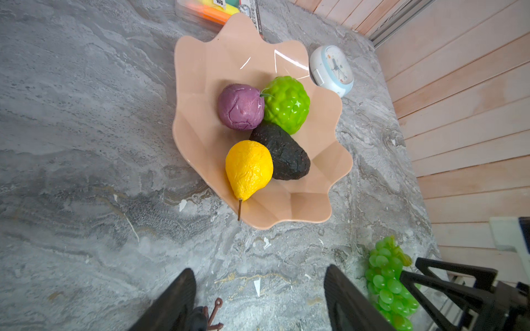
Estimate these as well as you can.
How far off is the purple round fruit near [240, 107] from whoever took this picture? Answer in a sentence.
Relative to the camera, the purple round fruit near [240, 107] sits at a depth of 21.1cm.
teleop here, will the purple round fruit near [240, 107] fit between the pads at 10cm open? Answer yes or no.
Yes.
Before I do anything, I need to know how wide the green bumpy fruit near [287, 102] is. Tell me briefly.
Measured across, the green bumpy fruit near [287, 102] comes to 6.6cm.
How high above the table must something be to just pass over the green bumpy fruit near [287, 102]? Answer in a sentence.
Measured up from the table, the highest point of the green bumpy fruit near [287, 102] is at 7.9cm.
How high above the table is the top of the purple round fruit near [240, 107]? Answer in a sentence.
Measured up from the table, the highest point of the purple round fruit near [240, 107] is at 6.4cm.
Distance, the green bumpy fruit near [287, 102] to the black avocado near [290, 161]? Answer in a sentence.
A string stretched from the green bumpy fruit near [287, 102] to the black avocado near [290, 161] would measure 6.8cm.
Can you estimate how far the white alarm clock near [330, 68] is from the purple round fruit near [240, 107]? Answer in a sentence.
From the purple round fruit near [240, 107] to the white alarm clock near [330, 68] it is 24.5cm.
